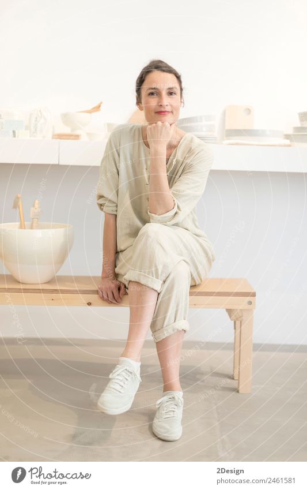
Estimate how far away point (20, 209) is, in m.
1.729
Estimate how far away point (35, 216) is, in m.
1.724
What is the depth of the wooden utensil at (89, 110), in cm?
194.0
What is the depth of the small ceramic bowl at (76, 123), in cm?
188.7
